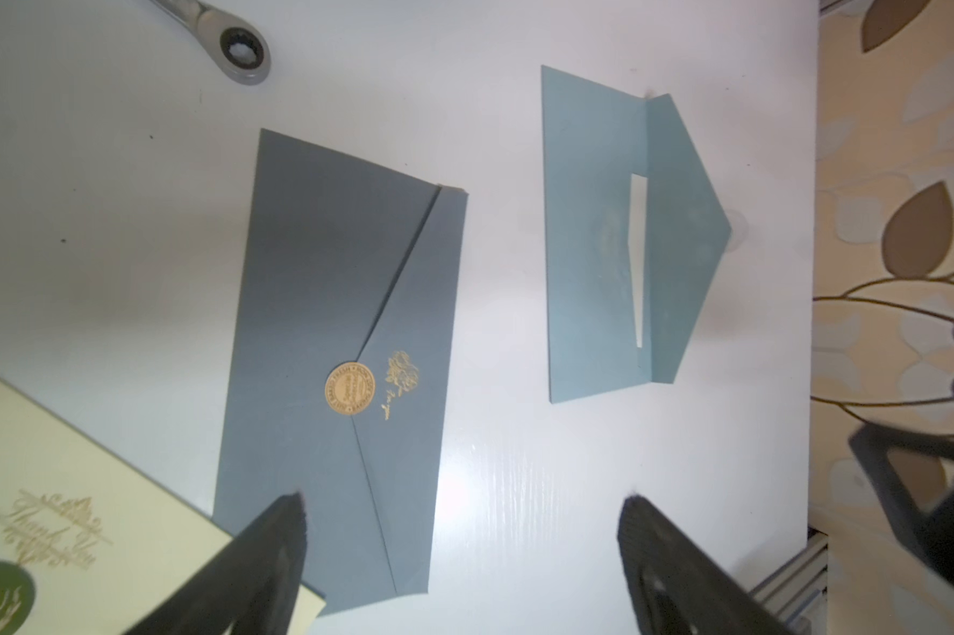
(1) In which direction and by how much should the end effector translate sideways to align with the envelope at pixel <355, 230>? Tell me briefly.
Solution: Roughly 56mm to the left.
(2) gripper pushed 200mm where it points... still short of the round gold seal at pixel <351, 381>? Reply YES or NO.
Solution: NO
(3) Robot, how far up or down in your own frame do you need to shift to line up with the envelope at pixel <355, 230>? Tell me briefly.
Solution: Target offset 39mm up.
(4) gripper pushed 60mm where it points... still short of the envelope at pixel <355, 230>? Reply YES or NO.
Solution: YES
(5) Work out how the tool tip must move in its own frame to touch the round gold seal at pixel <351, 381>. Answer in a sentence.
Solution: Move the gripper 58mm to the left, 27mm down and 90mm forward.
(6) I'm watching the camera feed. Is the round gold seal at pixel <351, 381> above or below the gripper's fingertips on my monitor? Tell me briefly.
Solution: In the picture, the round gold seal at pixel <351, 381> is above the gripper's fingertips.
